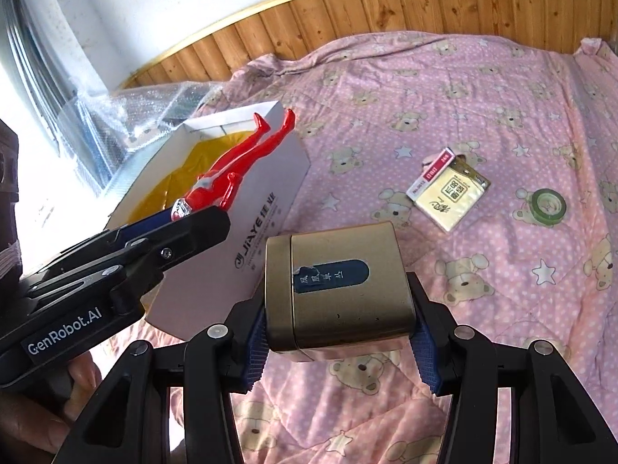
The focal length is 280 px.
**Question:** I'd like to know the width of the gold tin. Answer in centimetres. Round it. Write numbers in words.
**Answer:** five centimetres

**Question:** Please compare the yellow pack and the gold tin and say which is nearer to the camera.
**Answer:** the gold tin

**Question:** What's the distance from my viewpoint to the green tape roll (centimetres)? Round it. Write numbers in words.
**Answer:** twenty-seven centimetres

